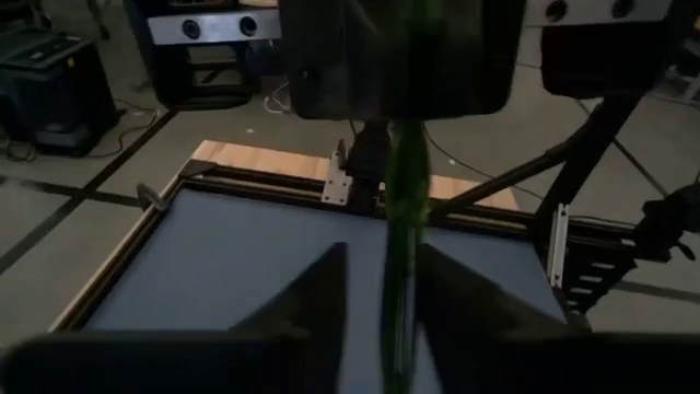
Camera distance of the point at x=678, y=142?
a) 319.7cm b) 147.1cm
a
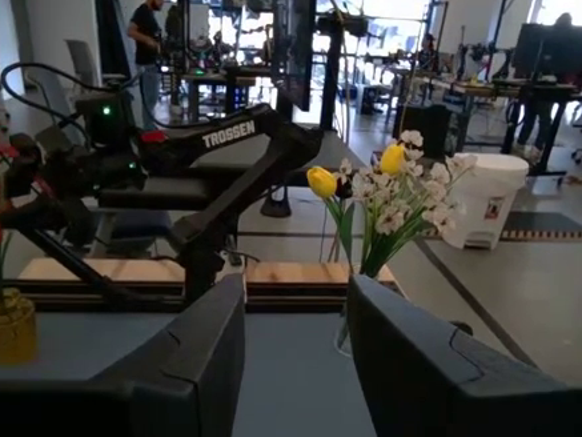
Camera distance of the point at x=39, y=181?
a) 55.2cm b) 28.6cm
a
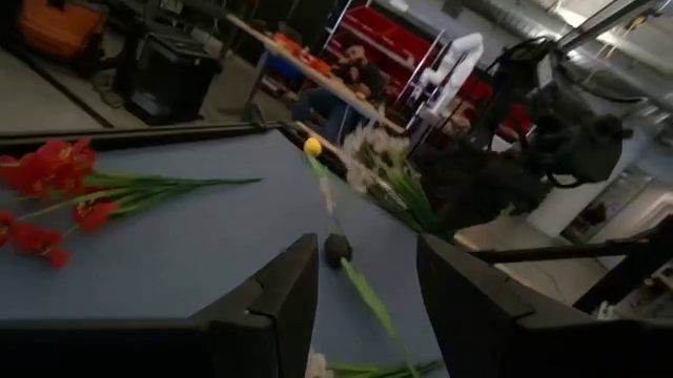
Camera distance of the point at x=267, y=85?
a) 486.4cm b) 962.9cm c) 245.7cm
a
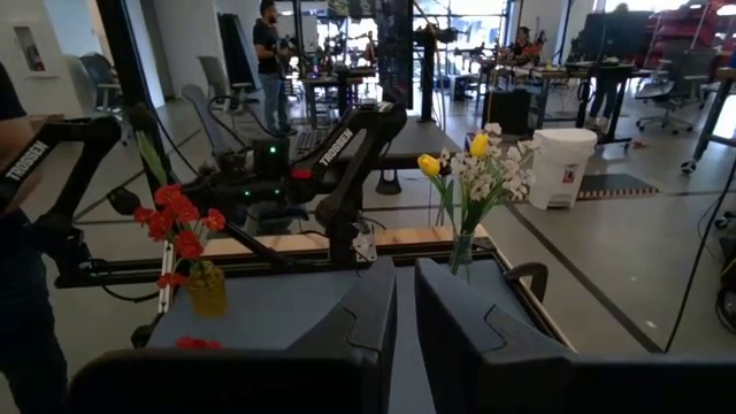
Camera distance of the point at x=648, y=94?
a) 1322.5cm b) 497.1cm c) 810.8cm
b
